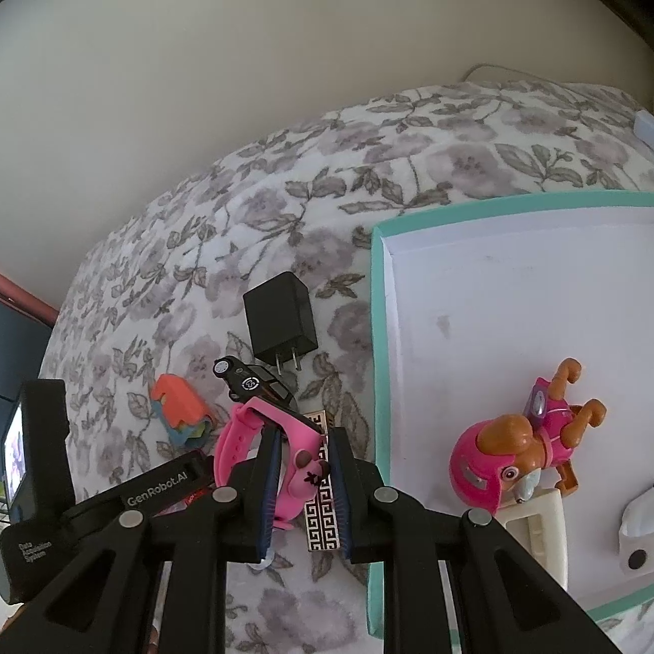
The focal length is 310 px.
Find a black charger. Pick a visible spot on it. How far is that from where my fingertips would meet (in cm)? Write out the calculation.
Where the fingertips would meet: at (303, 440), depth: about 12.9 cm
Black charger: at (276, 307), depth: about 20.5 cm
Forward = object depth - fingertip depth = 20.5 - 12.9 = 7.6 cm
Right of the fingertips: about -1.7 cm
Down from the fingertips: about -6.8 cm
Distance = sqrt(forward^2 + right^2 + down^2) = sqrt(7.6^2 + (-1.7)^2 + (-6.8)^2) = 10.3 cm
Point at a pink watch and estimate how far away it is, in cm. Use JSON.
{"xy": [305, 471], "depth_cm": 10.9}
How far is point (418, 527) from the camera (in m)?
0.063
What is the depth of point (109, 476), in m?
0.281
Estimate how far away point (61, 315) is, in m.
0.642
